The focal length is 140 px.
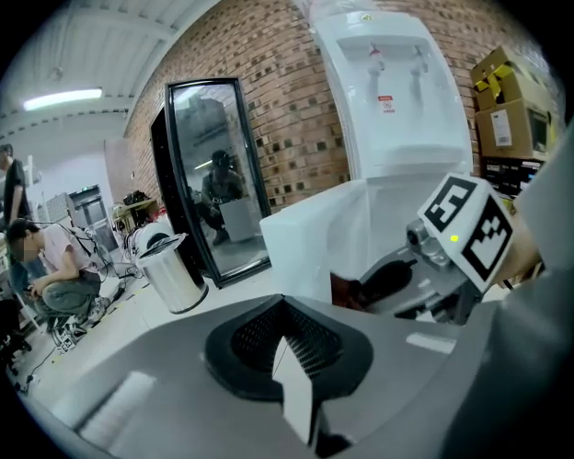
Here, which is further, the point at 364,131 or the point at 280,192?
the point at 280,192

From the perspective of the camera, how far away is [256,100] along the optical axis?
624 mm

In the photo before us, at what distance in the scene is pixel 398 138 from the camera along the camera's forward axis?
21.5cm

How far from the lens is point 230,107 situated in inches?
20.53

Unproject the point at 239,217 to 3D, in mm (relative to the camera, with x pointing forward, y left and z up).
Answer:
(662, 233, 59)

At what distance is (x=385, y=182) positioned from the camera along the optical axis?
26.3cm

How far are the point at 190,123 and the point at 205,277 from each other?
0.83 m

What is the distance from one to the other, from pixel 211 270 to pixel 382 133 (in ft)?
2.53

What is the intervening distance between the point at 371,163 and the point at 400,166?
0.210 feet

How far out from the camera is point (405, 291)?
0.11 metres

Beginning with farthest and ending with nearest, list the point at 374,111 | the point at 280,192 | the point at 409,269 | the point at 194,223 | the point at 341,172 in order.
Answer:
the point at 280,192, the point at 341,172, the point at 194,223, the point at 374,111, the point at 409,269

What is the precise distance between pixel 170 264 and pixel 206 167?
454 millimetres

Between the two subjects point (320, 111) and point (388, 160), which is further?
point (320, 111)

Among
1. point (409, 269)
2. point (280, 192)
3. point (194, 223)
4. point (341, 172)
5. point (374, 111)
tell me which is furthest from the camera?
point (280, 192)

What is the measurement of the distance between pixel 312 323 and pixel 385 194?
333 mm

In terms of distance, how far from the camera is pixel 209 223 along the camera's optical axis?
58.4 centimetres

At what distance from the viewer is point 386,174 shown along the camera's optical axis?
244 millimetres

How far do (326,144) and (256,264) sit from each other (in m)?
0.71

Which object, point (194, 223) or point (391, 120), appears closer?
point (391, 120)

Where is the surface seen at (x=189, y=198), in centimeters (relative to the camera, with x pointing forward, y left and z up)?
(50.3, 41.0, 13.1)

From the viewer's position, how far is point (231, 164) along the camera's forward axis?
59.6cm

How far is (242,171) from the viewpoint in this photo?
62.8 centimetres

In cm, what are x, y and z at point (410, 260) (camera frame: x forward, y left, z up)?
(12.6, -14.0, -3.6)
